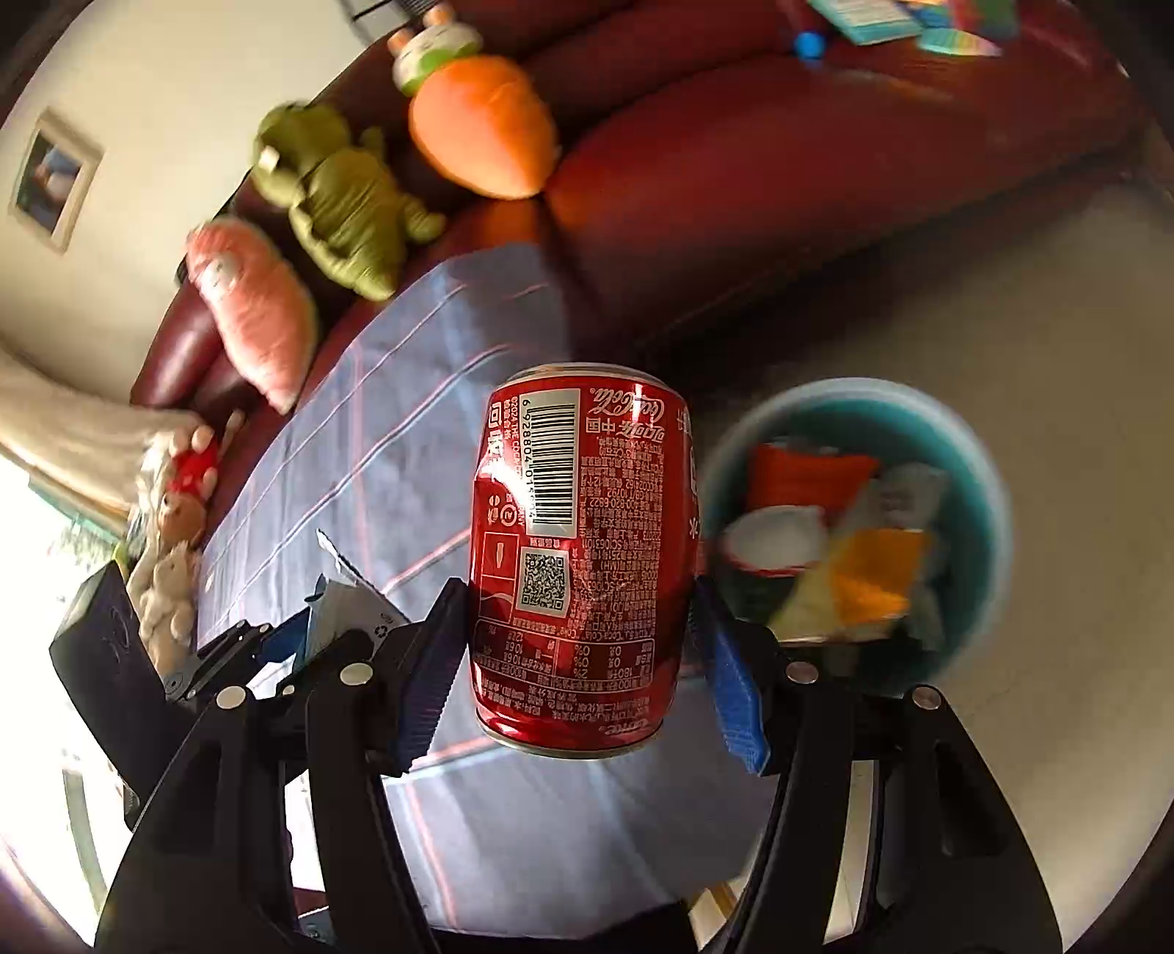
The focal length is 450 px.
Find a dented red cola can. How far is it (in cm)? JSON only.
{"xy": [580, 558], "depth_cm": 9.6}
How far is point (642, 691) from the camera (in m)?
0.096
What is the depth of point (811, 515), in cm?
29.2
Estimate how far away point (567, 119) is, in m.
0.693
